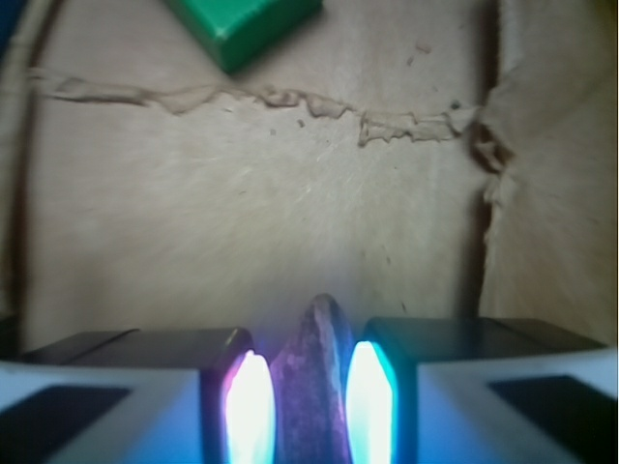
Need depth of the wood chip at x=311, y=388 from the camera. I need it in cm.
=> Roughly 7.4 centimeters.
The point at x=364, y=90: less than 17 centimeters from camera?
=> Yes
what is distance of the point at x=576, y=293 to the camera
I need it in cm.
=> About 7.5 centimeters.
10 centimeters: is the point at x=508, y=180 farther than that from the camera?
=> No
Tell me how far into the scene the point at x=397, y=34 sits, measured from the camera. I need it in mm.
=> Estimated at 74 millimeters.
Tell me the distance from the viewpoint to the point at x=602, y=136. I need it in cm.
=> It's roughly 7.5 centimeters from the lens.
